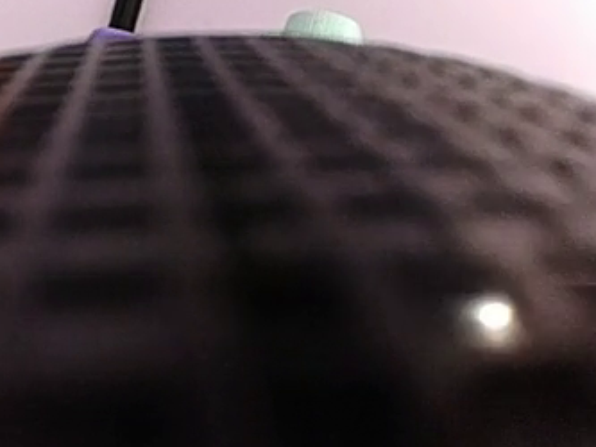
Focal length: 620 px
Question: How far is the point at (494, 27) from where the picture was taken? Measure in inches.
Answer: 27.8 in.

Question: How far into the scene is the point at (468, 54), counting from the camera? Measure in inches.
Answer: 28.5 in.

Question: is the point at (285, 13) closer than 10 in to the camera
Reply YES or NO.
Answer: NO.

Question: Work out how far the point at (258, 24) is from the camera's viewpoint. Measure in inches.
Answer: 31.2 in.

Question: How far does the point at (285, 13) sit from the point at (494, 27)? Measure in inches.
Answer: 10.6 in.

